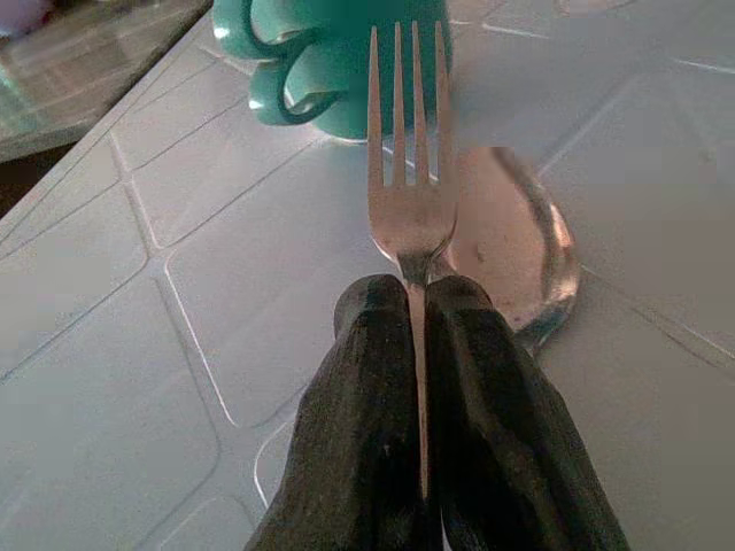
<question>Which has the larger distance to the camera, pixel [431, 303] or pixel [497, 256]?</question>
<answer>pixel [497, 256]</answer>
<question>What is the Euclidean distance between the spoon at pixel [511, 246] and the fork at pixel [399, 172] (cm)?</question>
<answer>3.6</answer>
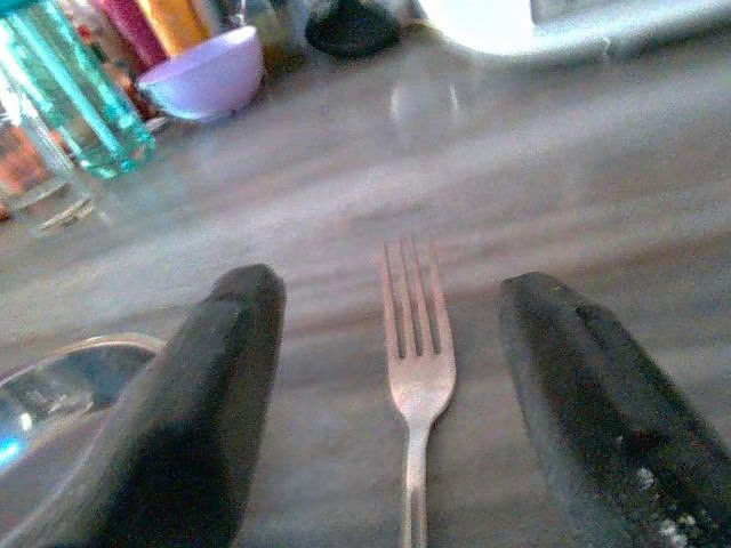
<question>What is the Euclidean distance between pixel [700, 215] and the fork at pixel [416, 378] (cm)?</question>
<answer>11.3</answer>
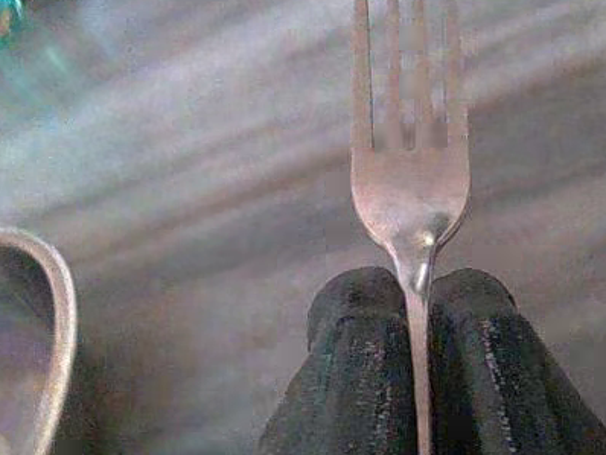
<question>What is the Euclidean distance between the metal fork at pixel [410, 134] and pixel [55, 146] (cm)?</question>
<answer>20.9</answer>
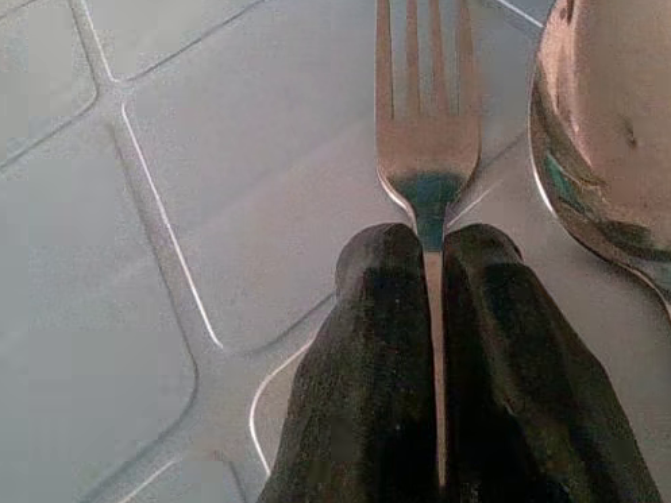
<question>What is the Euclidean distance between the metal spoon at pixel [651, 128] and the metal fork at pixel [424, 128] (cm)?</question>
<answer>4.6</answer>
